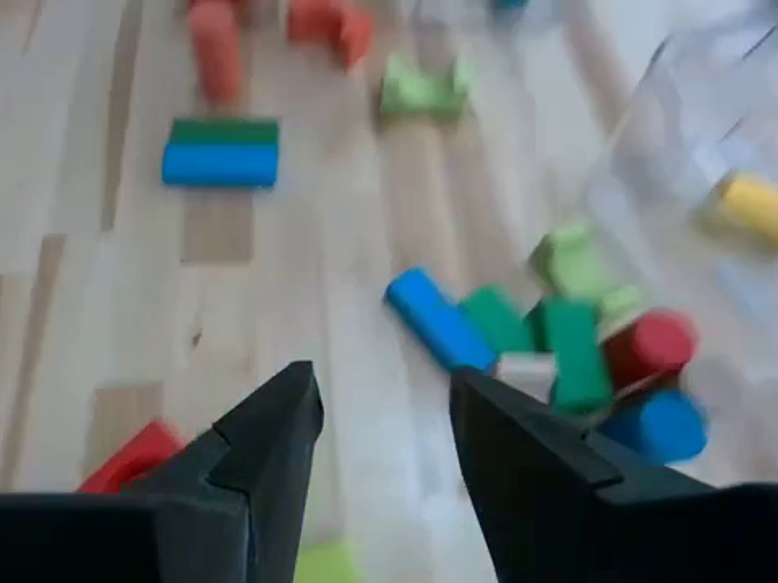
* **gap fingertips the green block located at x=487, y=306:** 0.216 m.
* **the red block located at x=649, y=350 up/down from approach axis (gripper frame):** Down by 0.059 m.
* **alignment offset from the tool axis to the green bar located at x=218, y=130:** Left by 0.094 m / up by 0.035 m.
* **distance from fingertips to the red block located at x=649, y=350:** 0.202 m.
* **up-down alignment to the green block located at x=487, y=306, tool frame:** Down by 0.060 m.
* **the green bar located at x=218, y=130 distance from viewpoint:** 0.361 m.
